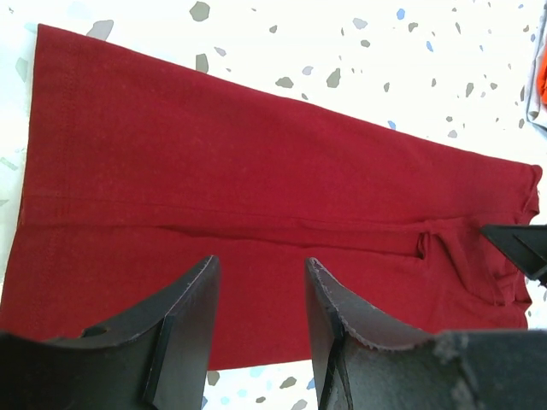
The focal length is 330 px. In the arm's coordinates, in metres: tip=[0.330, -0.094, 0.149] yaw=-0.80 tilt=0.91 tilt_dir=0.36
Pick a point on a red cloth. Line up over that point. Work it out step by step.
Red cloth: pixel (164, 166)
Spot straight below the gripper: (188, 232)
Gap right in the image ≈ -0.019 m
Gap up in the image ≈ 0.052 m
Image right, in the arm's axes = (cos(yaw), sin(yaw)) = (cos(-0.80), sin(-0.80)) = (0.697, -0.717)
Image up, in the arm's axes = (-sin(yaw), cos(yaw)) = (0.717, 0.697)
Move = gap right × image right + gap up × image up = -0.019 × (0.697, -0.717) + 0.052 × (0.717, 0.697) = (0.024, 0.050) m
Target = tip + move = (0.330, -0.094) + (0.024, 0.050) = (0.354, -0.044) m
Distance to move = √(0.024² + 0.050²) = 0.055 m
Lined up already (within 0.02 m)? 0.055 ≥ 0.02, so no
